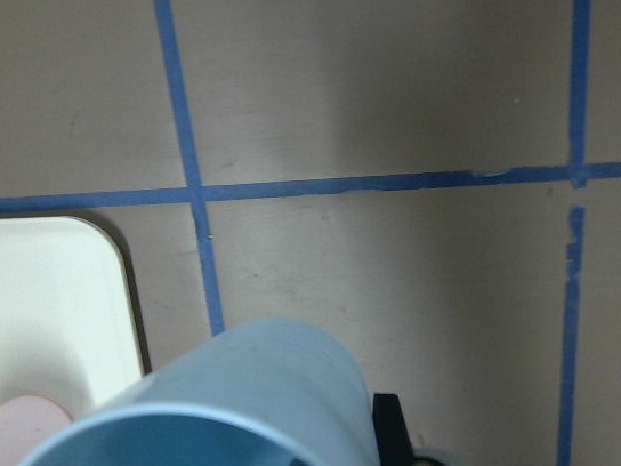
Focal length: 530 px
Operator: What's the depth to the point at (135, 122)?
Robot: about 33.4 cm
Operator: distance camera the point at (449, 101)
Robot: about 31.4 cm
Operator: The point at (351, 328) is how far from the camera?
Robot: about 36.4 cm
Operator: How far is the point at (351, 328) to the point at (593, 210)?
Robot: about 17.3 cm
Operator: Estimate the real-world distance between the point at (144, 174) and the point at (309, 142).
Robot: about 10.9 cm
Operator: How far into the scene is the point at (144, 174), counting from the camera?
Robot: about 34.4 cm
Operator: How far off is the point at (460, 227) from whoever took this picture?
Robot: about 33.7 cm
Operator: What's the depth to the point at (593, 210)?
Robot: about 32.6 cm
